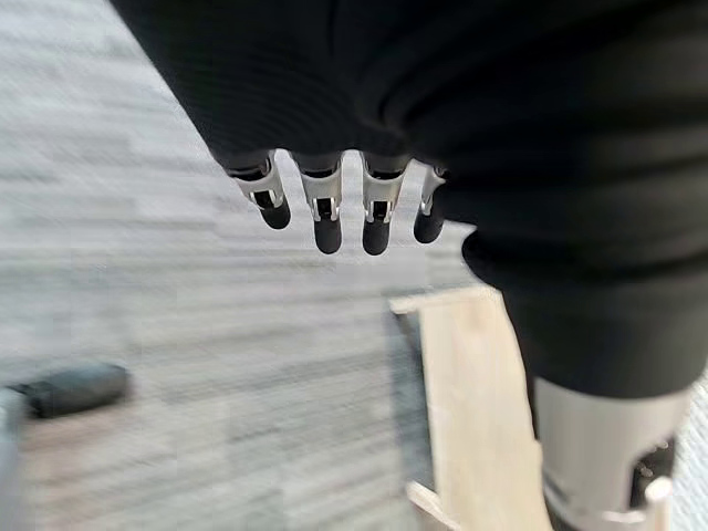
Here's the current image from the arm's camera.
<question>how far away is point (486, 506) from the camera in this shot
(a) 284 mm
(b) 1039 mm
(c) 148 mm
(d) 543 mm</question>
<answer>d</answer>
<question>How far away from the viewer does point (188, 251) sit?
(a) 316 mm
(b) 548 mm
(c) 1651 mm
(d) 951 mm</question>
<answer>b</answer>
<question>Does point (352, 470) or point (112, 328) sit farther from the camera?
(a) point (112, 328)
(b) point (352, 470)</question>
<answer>b</answer>
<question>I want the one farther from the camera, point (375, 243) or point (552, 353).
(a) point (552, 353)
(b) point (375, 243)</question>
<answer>b</answer>
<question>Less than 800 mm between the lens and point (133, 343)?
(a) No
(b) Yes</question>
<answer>b</answer>
